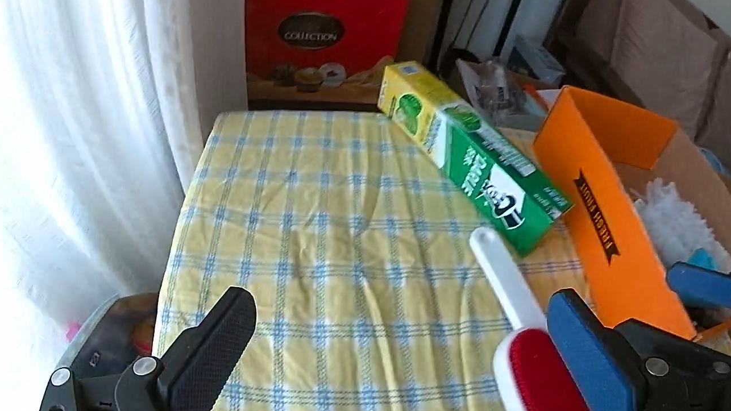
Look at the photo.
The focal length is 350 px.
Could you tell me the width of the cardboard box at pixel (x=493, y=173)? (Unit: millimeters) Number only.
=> 65
